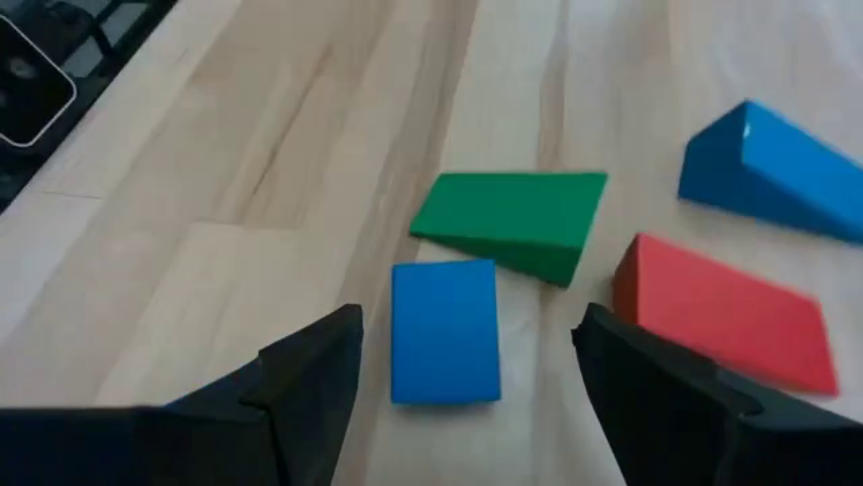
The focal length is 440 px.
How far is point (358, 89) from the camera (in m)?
0.21
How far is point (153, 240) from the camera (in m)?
0.17
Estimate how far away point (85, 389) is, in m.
0.14
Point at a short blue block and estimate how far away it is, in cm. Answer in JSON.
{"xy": [445, 331], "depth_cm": 12.2}
